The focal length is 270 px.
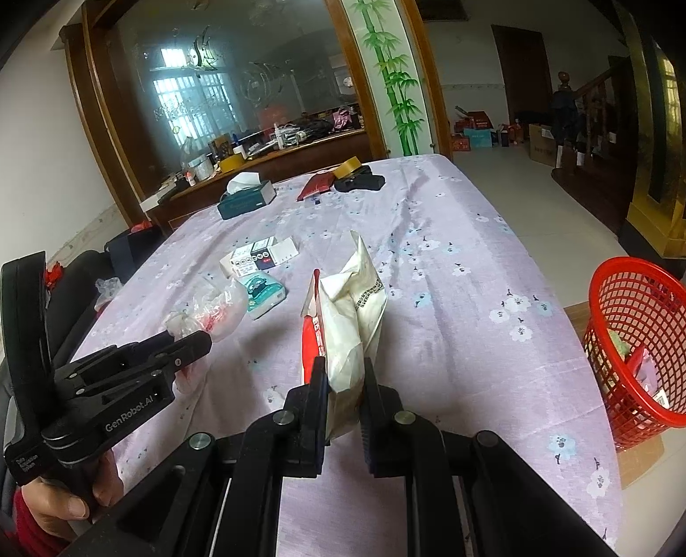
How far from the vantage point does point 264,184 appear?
26.54 inches

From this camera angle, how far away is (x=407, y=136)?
98.8cm

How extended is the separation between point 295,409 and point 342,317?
0.05m

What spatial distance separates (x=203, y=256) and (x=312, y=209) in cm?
25.1

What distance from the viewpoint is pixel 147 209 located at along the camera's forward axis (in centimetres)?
112.6

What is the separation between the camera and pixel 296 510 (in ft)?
0.43

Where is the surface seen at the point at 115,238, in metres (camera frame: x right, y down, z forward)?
(-1.236, -0.243, 1.085)

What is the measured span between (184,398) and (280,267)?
233 mm

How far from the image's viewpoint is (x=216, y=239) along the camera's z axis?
1.842 ft

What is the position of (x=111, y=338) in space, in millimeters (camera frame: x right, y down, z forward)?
(-476, 114, 394)

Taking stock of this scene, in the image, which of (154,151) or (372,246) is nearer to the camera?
(372,246)

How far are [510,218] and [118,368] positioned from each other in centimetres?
218.0

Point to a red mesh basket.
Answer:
(639, 338)

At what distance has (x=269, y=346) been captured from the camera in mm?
273

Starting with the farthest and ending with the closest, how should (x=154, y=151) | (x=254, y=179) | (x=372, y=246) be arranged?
(x=154, y=151) → (x=254, y=179) → (x=372, y=246)

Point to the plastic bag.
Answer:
[215,309]

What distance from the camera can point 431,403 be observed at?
6.97 inches

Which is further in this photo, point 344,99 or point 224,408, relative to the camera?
point 344,99

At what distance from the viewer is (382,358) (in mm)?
225
